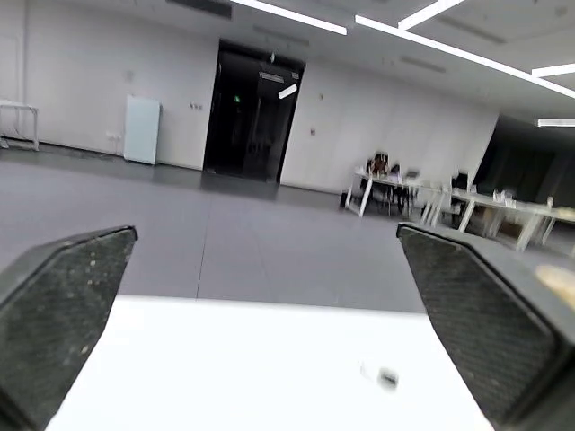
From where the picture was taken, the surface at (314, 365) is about 36.4cm away.
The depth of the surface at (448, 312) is 7.0cm.
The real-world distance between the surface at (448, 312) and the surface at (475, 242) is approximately 1.9cm.
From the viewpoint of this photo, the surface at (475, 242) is 6.8cm away.
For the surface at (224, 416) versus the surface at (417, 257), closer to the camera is the surface at (417, 257).
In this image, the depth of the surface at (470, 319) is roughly 6.3cm.
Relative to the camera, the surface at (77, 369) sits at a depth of 6.8cm.
